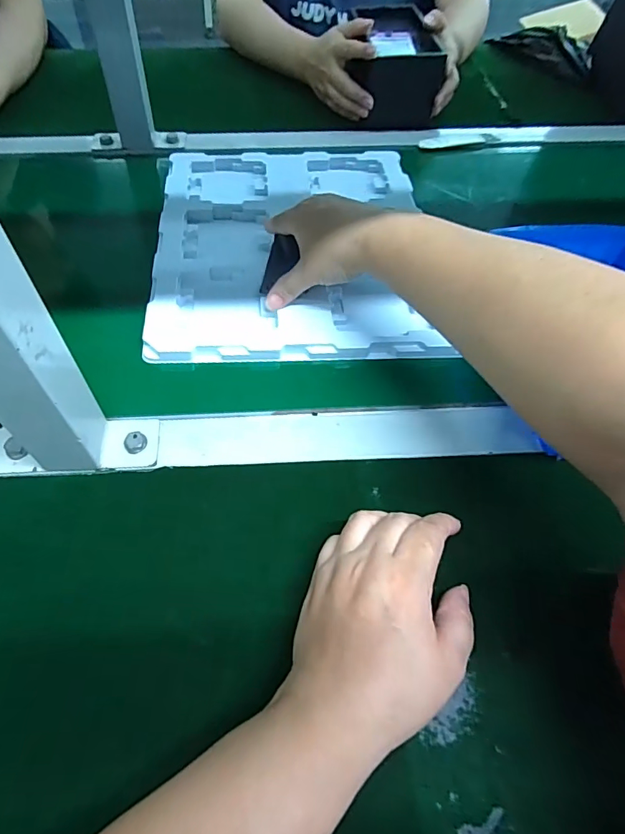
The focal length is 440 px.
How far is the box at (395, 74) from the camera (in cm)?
60.2
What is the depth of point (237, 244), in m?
0.444
